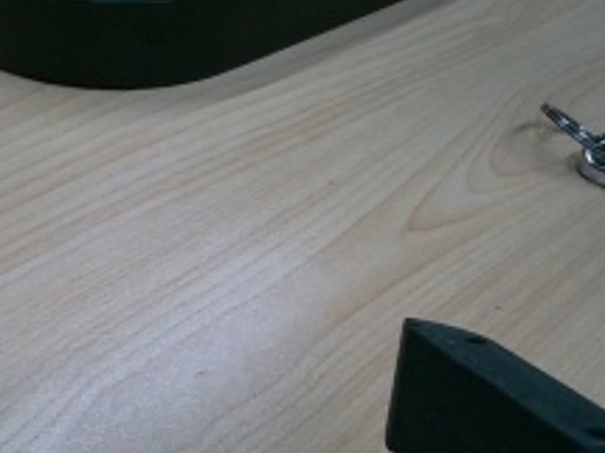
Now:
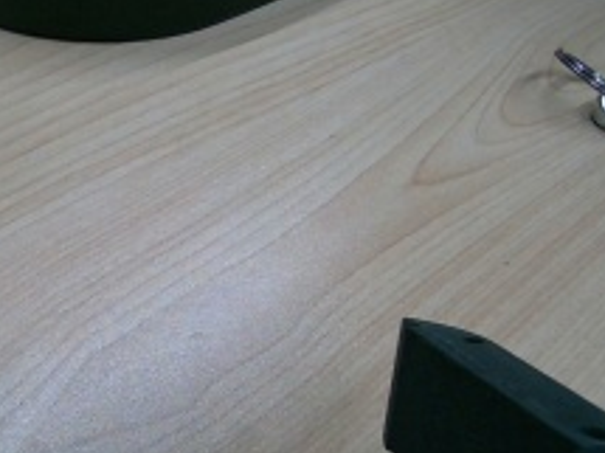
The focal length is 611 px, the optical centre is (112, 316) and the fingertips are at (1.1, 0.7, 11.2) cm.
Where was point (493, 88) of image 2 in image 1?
[484, 139]
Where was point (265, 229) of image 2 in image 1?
[268, 271]
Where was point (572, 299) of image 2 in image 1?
[559, 343]
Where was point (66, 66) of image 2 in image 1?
[78, 111]
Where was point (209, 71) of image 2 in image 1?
[215, 118]
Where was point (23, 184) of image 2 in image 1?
[38, 225]
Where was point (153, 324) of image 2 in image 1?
[160, 362]
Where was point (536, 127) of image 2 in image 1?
[524, 177]
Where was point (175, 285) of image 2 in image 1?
[182, 324]
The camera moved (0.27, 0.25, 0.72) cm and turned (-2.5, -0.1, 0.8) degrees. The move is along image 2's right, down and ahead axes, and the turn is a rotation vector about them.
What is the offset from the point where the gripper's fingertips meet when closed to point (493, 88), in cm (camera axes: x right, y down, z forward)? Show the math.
Same point in image 1: (484, 139)
Lens distortion: small
Corrected for the turn = (484, 139) rotated by (2.5, 0.1, -0.8) degrees = (488, 104)
Disparity in y = 104 - 88 = 16 px
Pixels from centre = 104 - 316 = -212 px
Depth = (focal length × move down - pixels from centre × move ahead) / disparity = (611 × 0.25 - (-212) × 0.72) / 16 = (152.75 - (-152.64)) / 16 = 305.39 / 16 = 19.1 cm
Right of the camera ≈ 12.1 cm
Down from the camera ≈ -7.2 cm
From the fingertips = (right, down, depth) - fingertips = (12.1, -7.2, 19.1) - (1.1, 0.7, 11.2) = (11.0, -7.9, 7.9) cm
Between the fingers? no
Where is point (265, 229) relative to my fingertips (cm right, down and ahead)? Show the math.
Same point in image 1: (268, 271)
Lens distortion: small
Corrected for the turn = (268, 271) rotated by (2.5, 0.1, -0.8) degrees = (269, 242)
Disparity in y = 242 - 229 = 13 px
Pixels from centre = 242 - 316 = -74 px
Depth = (focal length × move down - pixels from centre × move ahead) / disparity = (611 × 0.25 - (-74) × 0.72) / 13 = (152.75 - (-53.28)) / 13 = 206.03 / 13 = 15.8 cm
Right of the camera = (x - centre x) × depth / focal length = (265 - 112) × 15.8 / 611 = 4.0 cm
Down from the camera = (y - centre y) × depth / focal length = (229 - 316) × 15.8 / 611 = -2.2 cm
From the fingertips = (right, down, depth) - fingertips = (4.0, -2.2, 15.8) - (1.1, 0.7, 11.2) = (2.9, -2.9, 4.6) cm
Between the fingers? no
